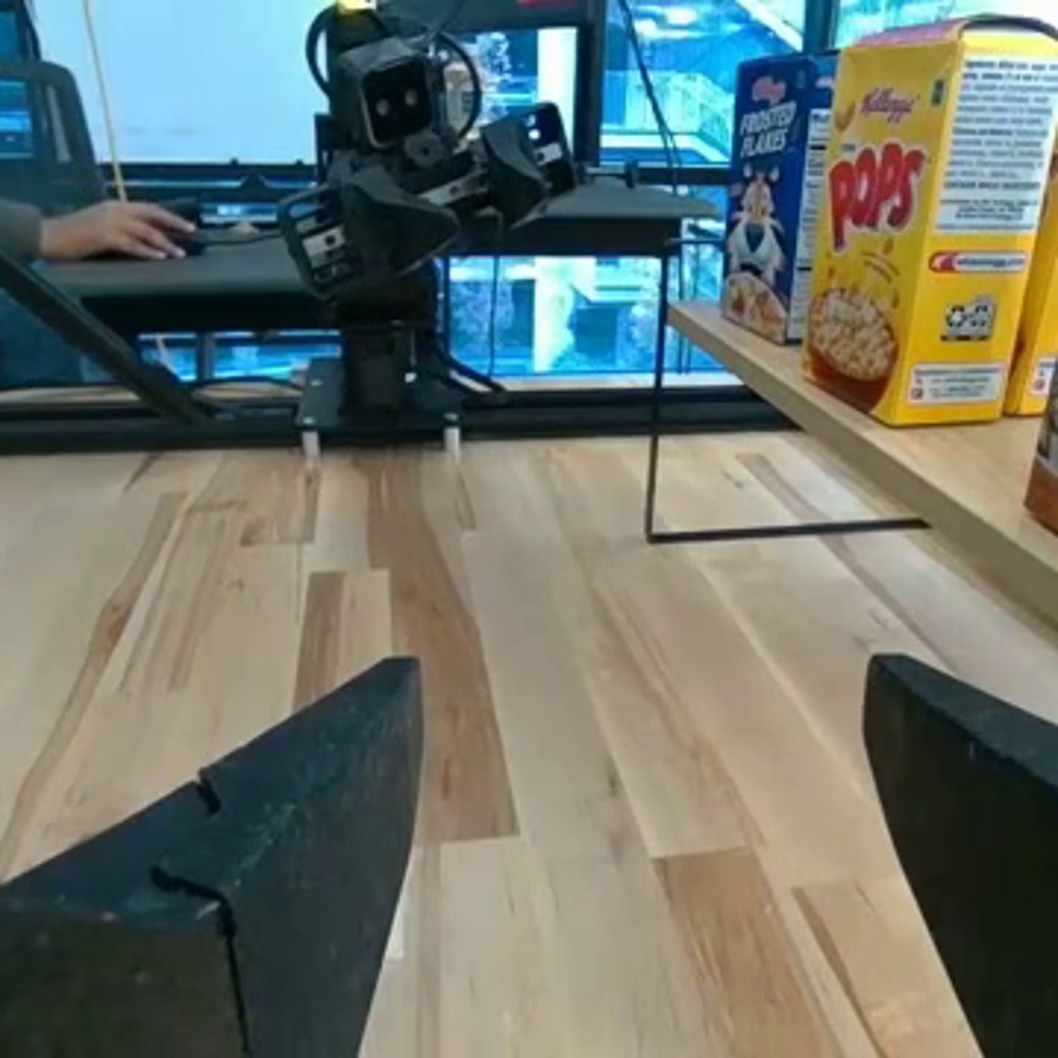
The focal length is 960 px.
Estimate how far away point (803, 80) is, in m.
0.42
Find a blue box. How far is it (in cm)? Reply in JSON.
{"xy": [786, 86], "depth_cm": 42.8}
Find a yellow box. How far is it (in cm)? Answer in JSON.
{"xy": [947, 89], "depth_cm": 28.2}
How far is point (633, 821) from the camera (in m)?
0.36
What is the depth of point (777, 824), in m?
0.36
